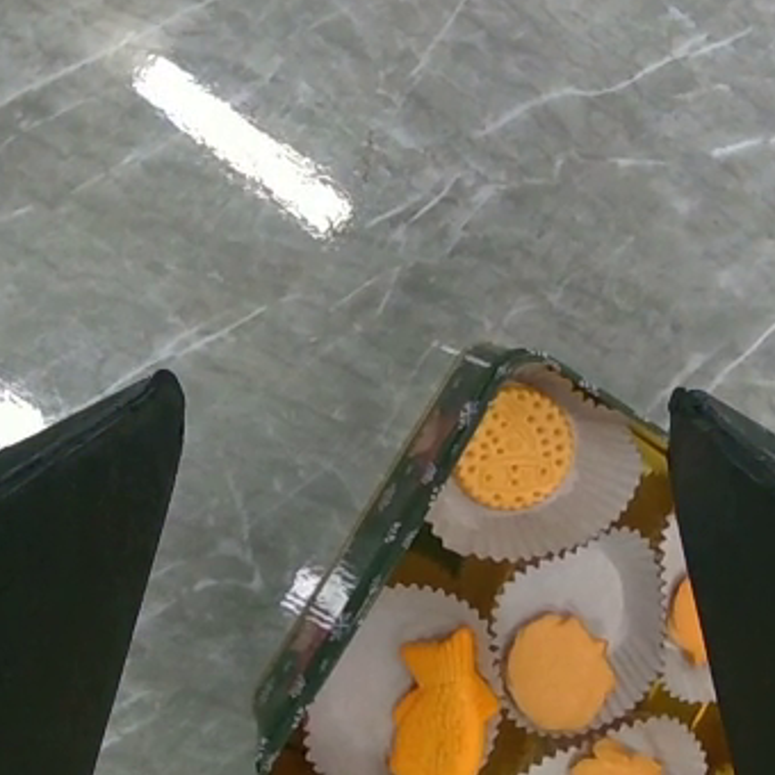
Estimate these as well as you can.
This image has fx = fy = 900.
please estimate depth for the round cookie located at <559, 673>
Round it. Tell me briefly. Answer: Measured from the camera, the round cookie located at <559, 673> is 34 centimetres away.
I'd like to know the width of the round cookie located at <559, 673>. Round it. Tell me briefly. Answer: Measured across, the round cookie located at <559, 673> comes to 4 centimetres.
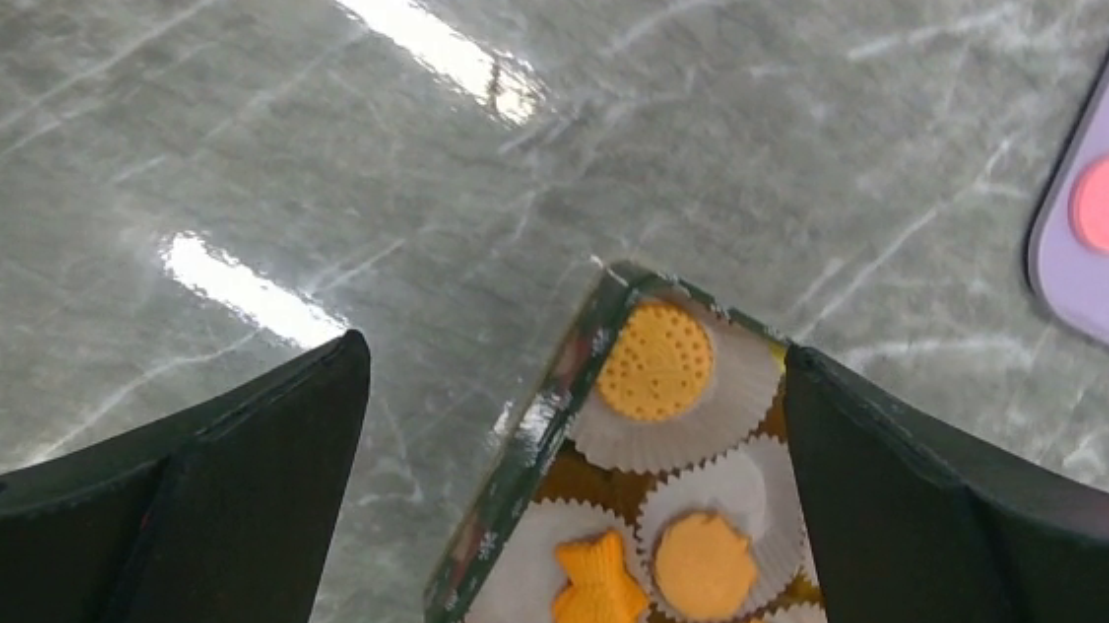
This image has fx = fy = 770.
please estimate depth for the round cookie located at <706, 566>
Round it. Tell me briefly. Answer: Measured from the camera, the round cookie located at <706, 566> is 31 centimetres away.
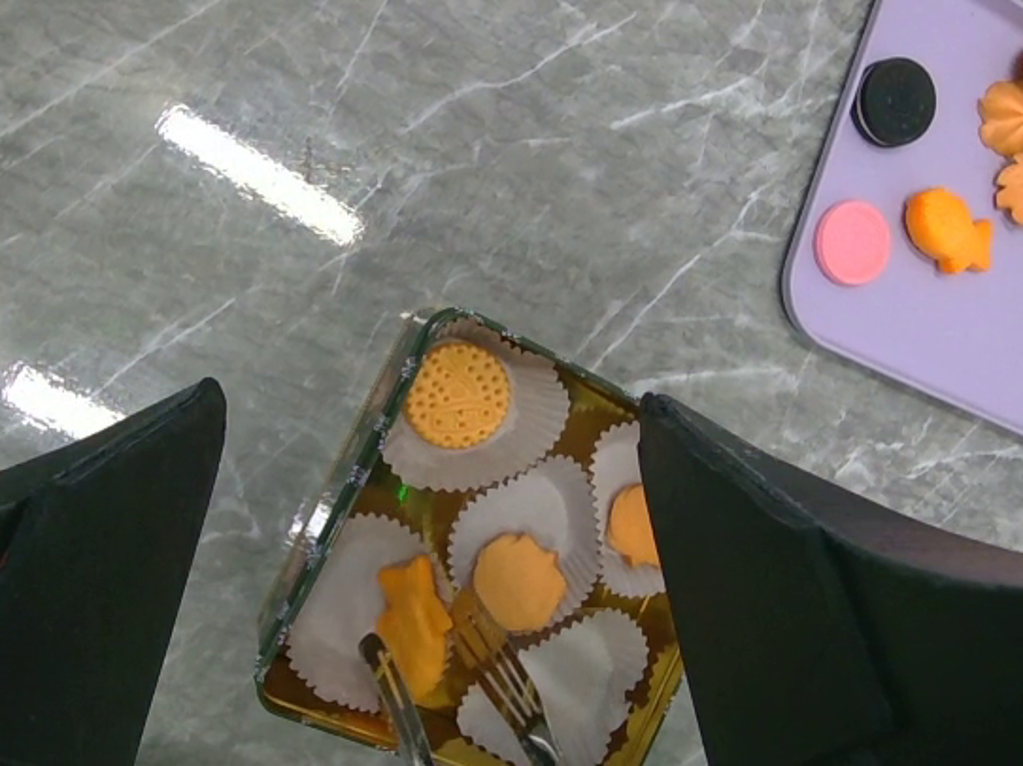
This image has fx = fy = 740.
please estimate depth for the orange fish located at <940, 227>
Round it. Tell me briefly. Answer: Measured from the camera, the orange fish located at <940, 227> is 39 centimetres away.
